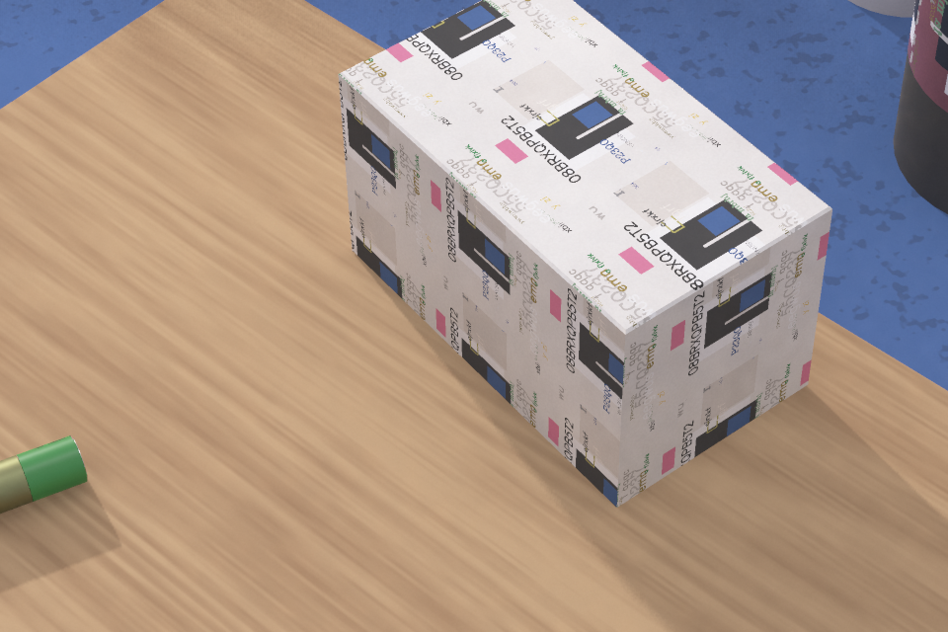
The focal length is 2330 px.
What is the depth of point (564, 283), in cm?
62.6
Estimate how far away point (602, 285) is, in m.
0.62
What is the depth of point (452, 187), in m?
0.65
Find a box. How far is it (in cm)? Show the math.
Position in the image: (583, 234)
Edges: (400, 43), (773, 406)
Span in pixels = sqrt((773 - 400)^2 + (406 - 43)^2) = 520 px
Real span ≈ 15.4 cm
Distance = focal length * real span / span in pixels = 2330 * 15.4 / 520 = 69.0 cm
